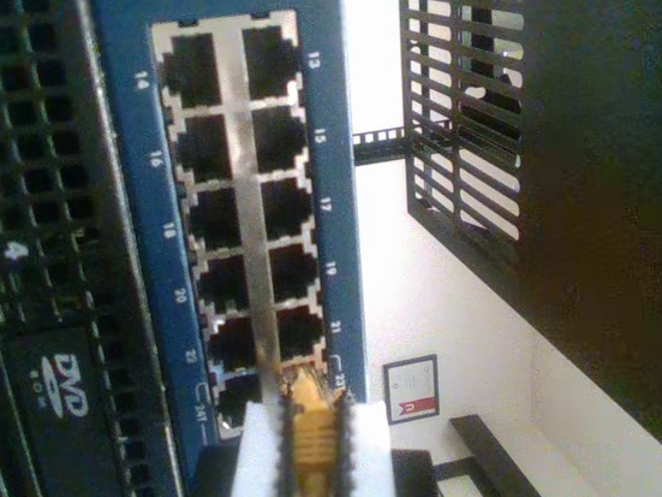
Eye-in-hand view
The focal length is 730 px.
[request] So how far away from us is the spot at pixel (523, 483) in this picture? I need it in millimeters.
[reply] 2916
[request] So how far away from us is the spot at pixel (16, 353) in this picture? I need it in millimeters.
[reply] 128
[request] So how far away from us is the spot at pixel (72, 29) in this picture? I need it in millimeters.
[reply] 113
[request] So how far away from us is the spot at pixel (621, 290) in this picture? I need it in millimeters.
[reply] 319
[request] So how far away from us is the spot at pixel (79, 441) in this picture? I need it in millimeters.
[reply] 137
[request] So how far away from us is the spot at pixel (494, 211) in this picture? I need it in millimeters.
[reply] 431
